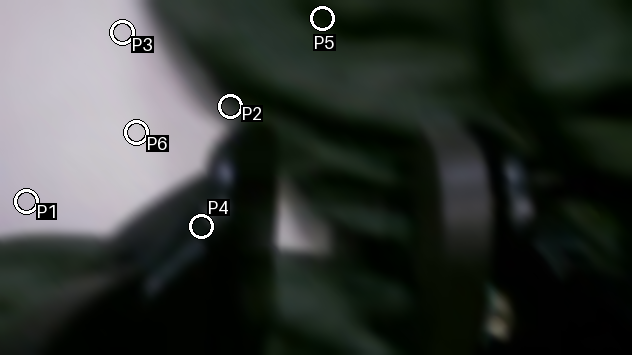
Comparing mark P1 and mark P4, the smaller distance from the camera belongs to mark P4.
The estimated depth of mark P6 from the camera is 5.9 inches.
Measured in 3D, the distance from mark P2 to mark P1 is 2.1 inches.
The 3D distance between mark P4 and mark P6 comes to 2.6 inches.
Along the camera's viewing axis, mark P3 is 6.0 inches out.
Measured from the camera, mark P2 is 5.7 inches away.
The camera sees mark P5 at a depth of 5.5 inches.
